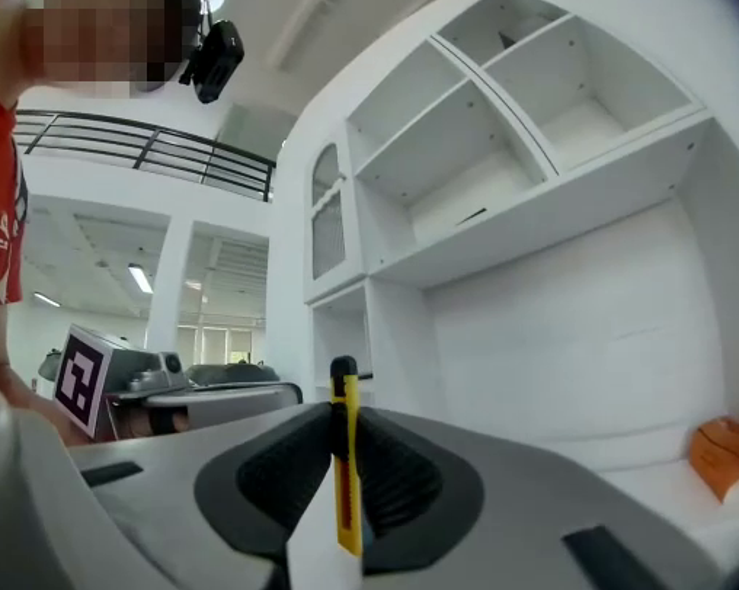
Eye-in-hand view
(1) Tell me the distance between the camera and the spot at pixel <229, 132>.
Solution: roughly 2.380 metres
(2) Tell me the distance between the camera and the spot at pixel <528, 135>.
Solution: roughly 0.246 metres
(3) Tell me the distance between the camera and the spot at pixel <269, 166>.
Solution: roughly 2.394 metres
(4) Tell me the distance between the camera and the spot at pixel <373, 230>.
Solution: roughly 0.543 metres
